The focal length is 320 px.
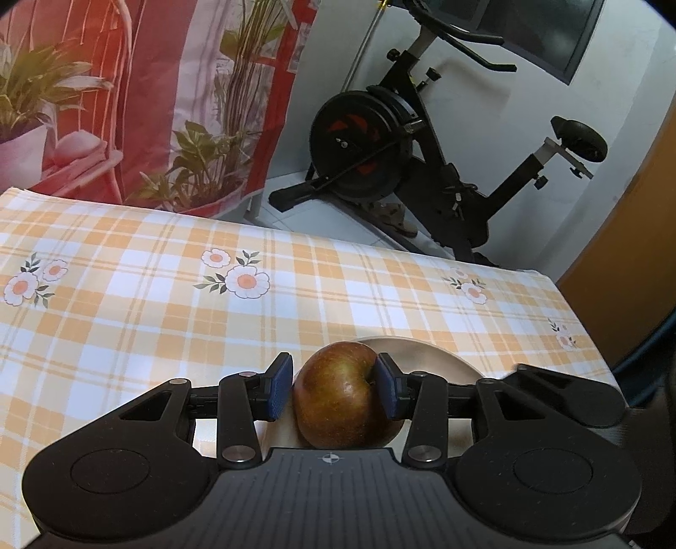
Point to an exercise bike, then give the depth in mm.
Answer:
(380, 148), 1098 mm

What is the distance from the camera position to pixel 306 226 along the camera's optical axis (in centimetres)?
123.0

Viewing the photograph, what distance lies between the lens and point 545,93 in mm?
853

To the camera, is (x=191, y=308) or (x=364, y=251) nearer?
(x=191, y=308)

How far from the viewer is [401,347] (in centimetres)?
23.2

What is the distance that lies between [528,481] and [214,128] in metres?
0.734

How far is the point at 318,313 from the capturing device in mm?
265

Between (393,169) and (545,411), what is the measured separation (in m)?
1.173

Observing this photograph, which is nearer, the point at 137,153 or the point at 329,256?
the point at 329,256

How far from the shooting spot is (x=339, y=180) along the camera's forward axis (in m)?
1.294

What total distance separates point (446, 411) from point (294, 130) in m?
1.425

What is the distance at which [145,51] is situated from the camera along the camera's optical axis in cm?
32.9

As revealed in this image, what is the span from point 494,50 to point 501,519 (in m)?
1.458

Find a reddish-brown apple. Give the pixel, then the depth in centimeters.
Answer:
(338, 406), 13.0 centimeters

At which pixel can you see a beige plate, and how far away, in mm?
(440, 359), 236 mm

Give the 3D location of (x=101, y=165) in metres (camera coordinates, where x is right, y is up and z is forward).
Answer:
(-0.386, 0.203, 0.398)

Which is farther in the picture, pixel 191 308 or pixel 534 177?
pixel 534 177

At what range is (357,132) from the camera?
113.1 centimetres

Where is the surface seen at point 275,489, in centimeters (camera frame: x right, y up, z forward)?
(-1.0, -3.8, 4.9)

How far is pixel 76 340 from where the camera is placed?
0.169 metres
